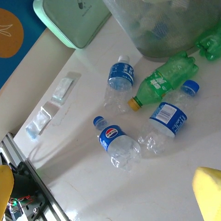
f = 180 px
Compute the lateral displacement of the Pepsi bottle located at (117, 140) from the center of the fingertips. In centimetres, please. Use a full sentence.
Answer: The lateral shift required before the jaws line up with the Pepsi bottle located at (117, 140) is 3.0 centimetres right.
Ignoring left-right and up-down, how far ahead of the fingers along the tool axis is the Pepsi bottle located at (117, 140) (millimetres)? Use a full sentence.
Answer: Moving straight along its axis, the tool tip reaches the level of the Pepsi bottle located at (117, 140) after 221 millimetres.
